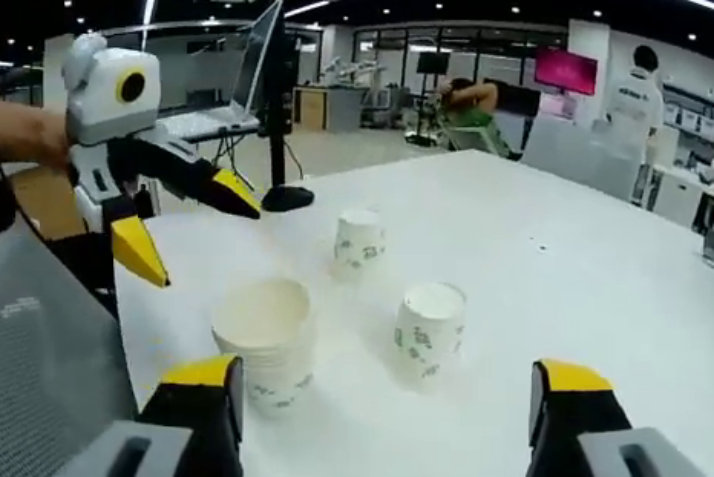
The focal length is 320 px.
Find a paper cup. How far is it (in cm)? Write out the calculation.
Location: (360, 235)
Edges: (336, 242), (385, 242)
Size in pixels = 385 - 336 = 49 px
Actual size: about 5.9 cm
Distance from the camera = focal length * actual size / size in pixels = 320 * 5.9 / 49 = 38.5 cm
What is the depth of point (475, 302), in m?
0.375
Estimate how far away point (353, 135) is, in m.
4.896
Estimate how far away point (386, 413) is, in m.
0.228
